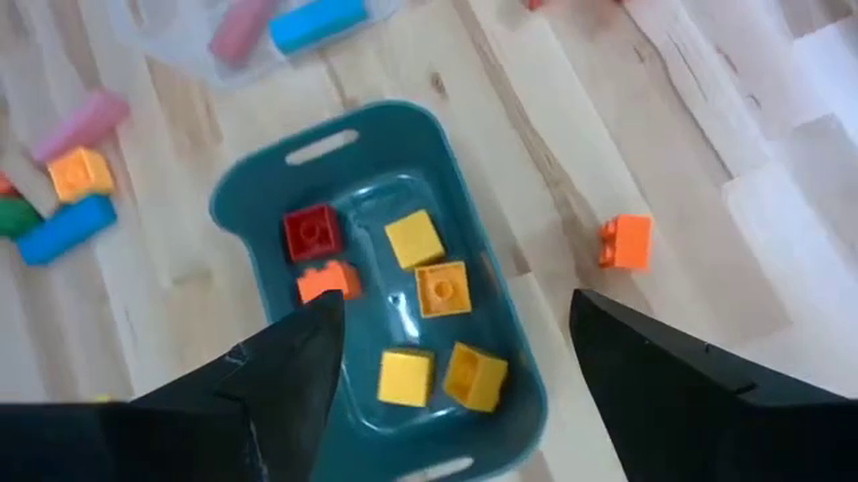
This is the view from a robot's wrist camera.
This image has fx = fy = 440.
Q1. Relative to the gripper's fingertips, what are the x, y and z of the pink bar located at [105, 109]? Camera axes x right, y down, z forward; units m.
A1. (-0.274, -0.125, 0.245)

